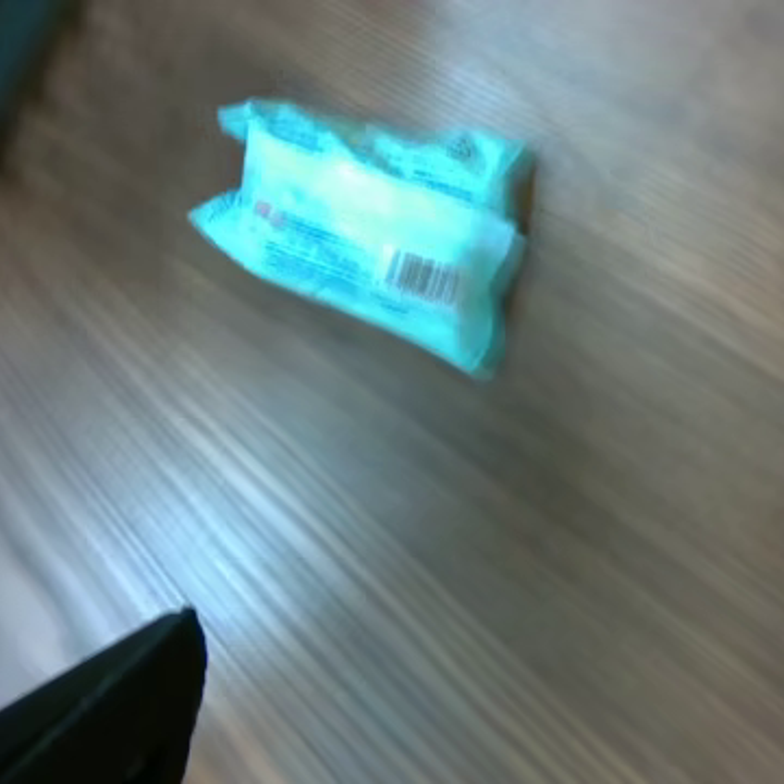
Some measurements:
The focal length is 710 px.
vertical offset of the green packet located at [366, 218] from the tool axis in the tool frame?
2.5 cm up

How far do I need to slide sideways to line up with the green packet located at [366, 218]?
4.5 cm left

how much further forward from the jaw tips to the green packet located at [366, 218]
~16.5 cm

